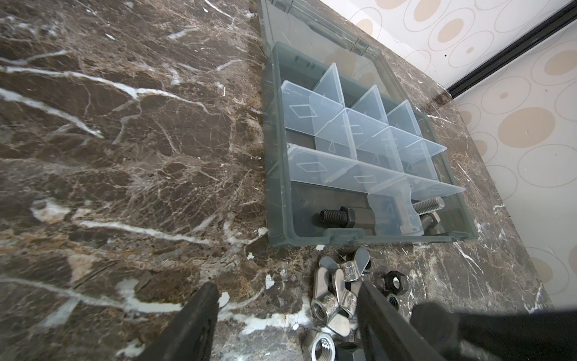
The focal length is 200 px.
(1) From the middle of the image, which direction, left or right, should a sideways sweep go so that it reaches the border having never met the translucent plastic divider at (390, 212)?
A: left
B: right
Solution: A: left
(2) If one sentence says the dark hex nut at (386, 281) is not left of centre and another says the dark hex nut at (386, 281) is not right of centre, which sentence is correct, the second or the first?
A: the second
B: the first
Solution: B: the first
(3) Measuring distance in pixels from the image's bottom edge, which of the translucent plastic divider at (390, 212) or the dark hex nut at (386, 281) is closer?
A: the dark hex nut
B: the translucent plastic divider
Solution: A: the dark hex nut
